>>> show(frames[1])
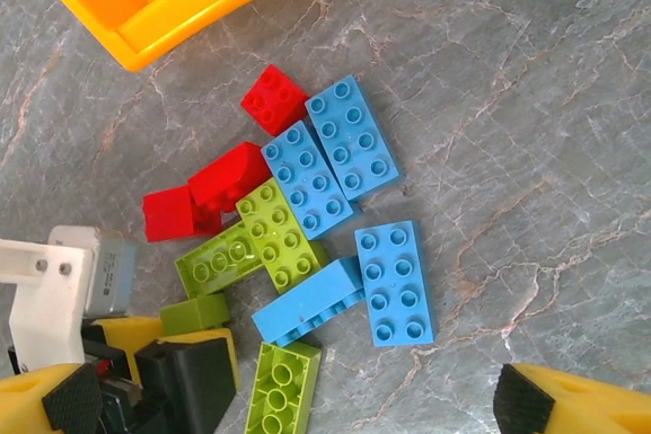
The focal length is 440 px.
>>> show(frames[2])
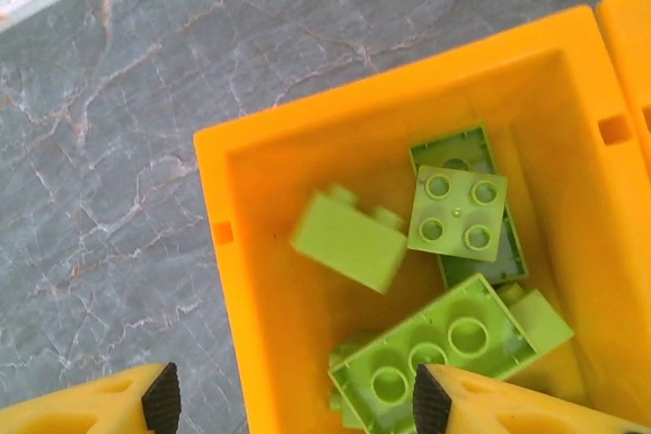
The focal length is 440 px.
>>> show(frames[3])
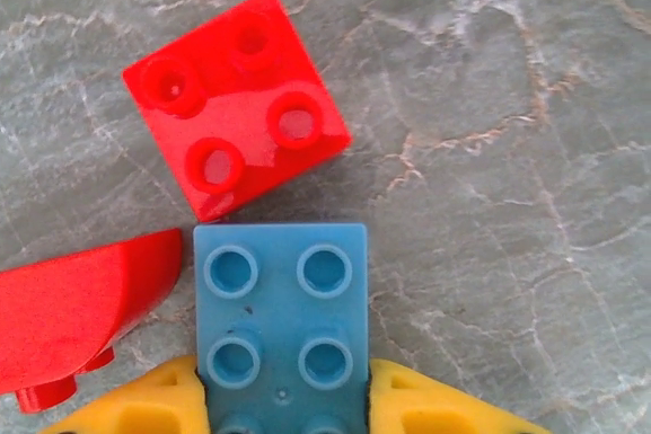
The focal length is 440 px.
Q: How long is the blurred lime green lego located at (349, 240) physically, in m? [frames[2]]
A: 0.034
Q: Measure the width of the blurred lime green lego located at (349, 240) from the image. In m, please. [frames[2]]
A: 0.021
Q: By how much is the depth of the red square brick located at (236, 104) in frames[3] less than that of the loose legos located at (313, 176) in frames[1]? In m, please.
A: 0.175
